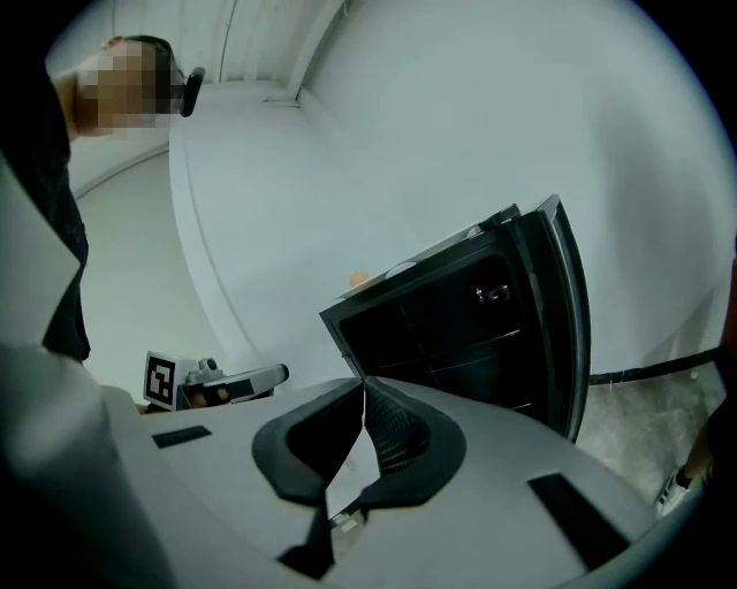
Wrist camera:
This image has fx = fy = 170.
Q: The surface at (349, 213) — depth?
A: 38.3 in.
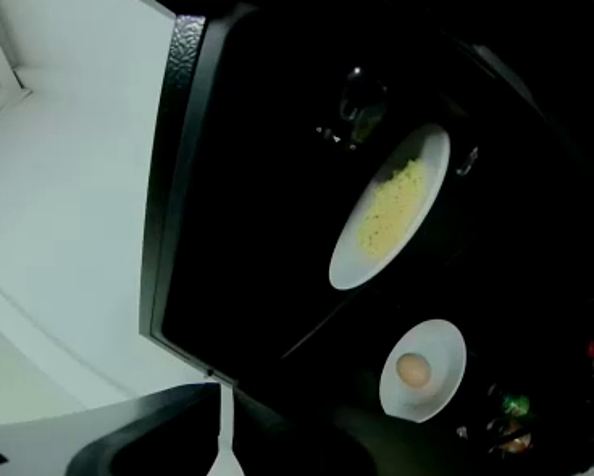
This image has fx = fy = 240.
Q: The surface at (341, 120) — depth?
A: 6.2 in.
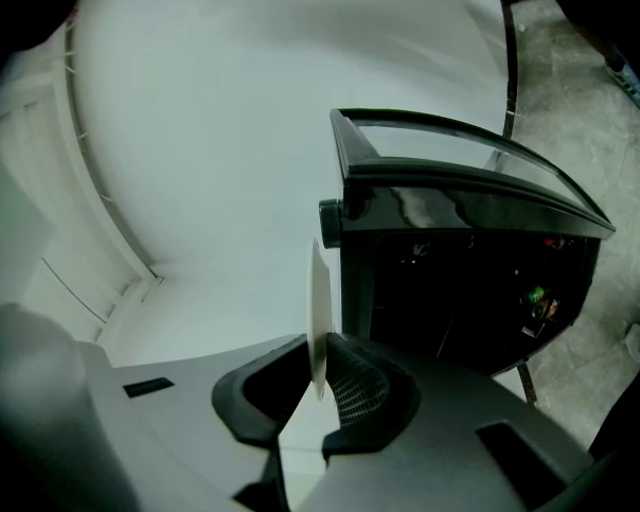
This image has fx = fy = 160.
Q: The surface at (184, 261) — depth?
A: 39.4 in.
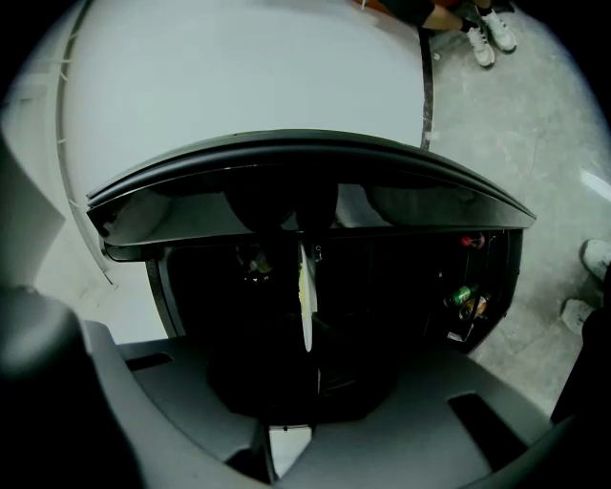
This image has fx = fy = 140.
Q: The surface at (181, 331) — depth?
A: 4.4 in.
